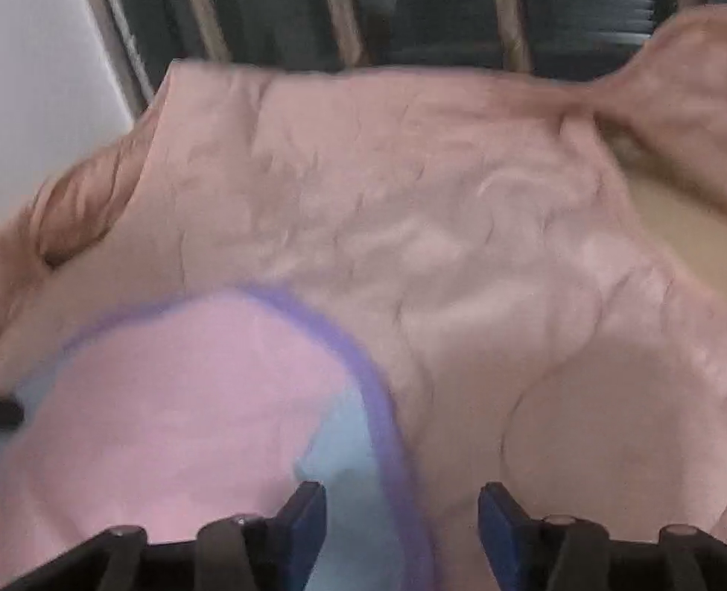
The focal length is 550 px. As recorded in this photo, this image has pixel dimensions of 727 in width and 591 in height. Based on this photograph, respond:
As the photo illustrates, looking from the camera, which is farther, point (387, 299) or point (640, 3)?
point (640, 3)

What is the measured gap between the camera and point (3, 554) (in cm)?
18.6

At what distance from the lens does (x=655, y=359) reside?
0.636 feet

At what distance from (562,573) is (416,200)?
27.0 cm

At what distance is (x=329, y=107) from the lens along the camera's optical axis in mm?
409

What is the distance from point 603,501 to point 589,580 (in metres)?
0.100

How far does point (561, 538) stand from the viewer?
89 millimetres

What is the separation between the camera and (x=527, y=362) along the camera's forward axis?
0.693 ft

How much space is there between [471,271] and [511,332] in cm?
4.7

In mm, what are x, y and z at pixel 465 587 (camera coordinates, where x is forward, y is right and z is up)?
(145, 29, -85)

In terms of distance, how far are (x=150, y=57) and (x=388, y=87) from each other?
32.4 cm

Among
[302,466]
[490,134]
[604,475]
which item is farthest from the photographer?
[490,134]

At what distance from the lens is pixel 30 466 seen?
0.746 ft

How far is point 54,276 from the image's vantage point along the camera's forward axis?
38.7cm

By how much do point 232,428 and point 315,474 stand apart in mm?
46

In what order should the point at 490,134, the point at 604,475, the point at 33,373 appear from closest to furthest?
1. the point at 604,475
2. the point at 33,373
3. the point at 490,134

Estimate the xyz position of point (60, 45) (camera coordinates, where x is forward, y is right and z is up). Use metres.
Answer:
(0.578, -0.382, 0.324)

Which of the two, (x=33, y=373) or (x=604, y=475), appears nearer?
(x=604, y=475)

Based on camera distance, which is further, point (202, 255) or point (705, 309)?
point (202, 255)

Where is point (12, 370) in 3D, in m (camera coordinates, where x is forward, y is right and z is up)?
(0.298, -0.221, -0.040)

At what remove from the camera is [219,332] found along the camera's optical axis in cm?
27.0

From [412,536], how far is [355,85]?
34.0 cm

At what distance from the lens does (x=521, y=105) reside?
0.361 meters
